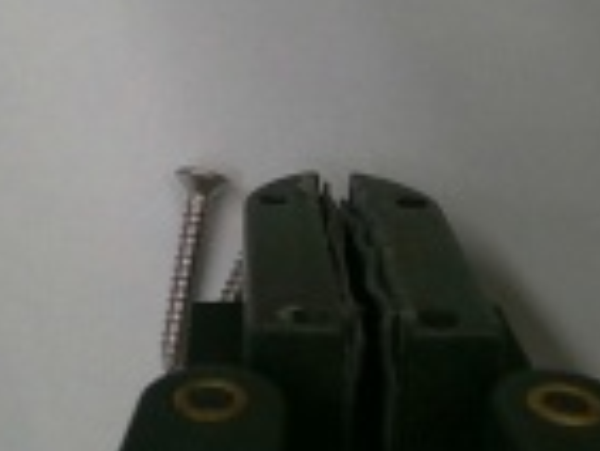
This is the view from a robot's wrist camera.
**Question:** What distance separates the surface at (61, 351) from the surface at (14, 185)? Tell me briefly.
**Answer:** That's roughly 23 mm.

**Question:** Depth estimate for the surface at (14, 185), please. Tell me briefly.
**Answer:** The surface at (14, 185) sits about 119 mm away.

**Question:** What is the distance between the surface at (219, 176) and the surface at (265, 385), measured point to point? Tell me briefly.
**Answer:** They're about 50 mm apart.

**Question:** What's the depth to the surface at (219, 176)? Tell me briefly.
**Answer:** That's 116 mm.

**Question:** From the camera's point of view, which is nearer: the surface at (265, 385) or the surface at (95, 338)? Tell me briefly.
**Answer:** The nearer one is the surface at (265, 385).

